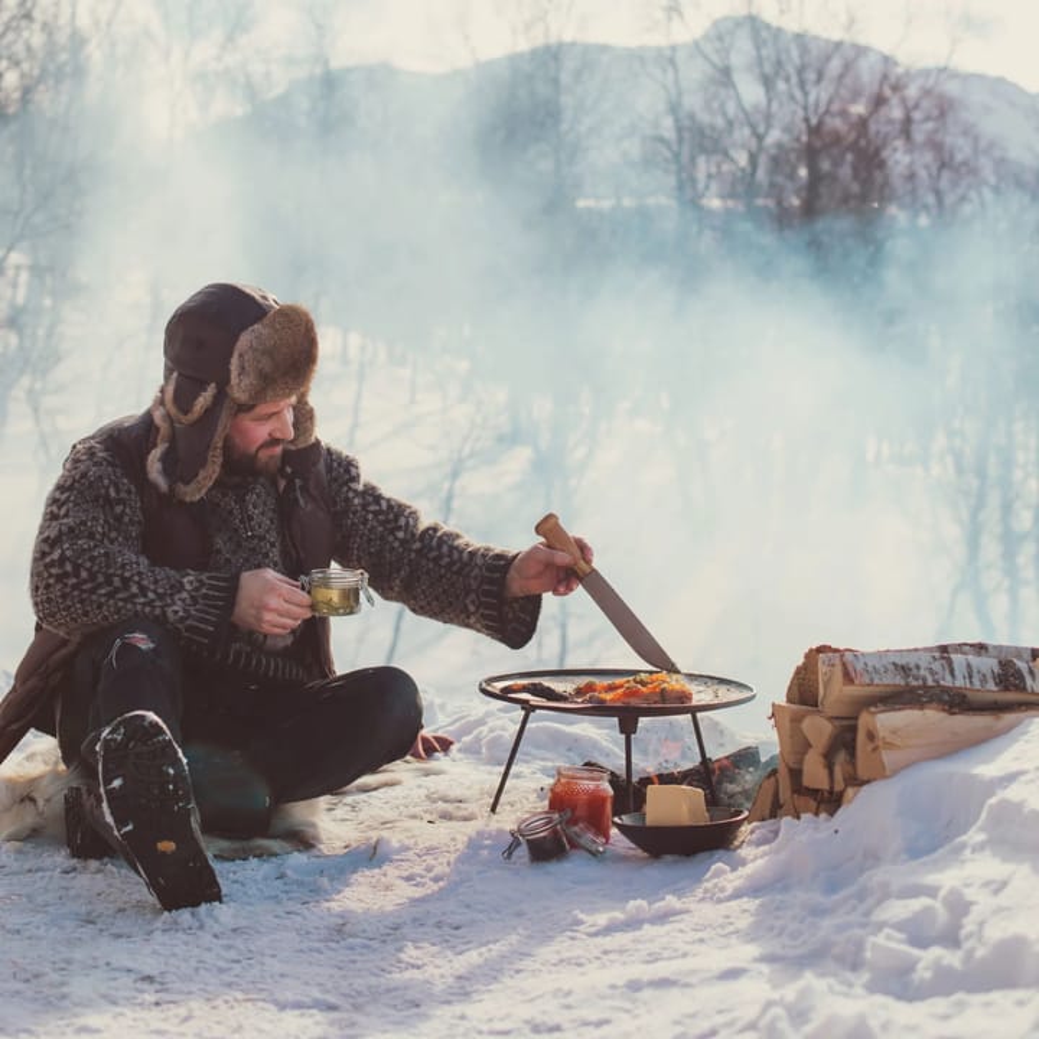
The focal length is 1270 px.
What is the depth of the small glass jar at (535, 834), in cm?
309.8
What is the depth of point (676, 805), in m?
3.09
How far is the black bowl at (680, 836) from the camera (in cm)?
302.3
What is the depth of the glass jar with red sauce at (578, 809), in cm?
326.2
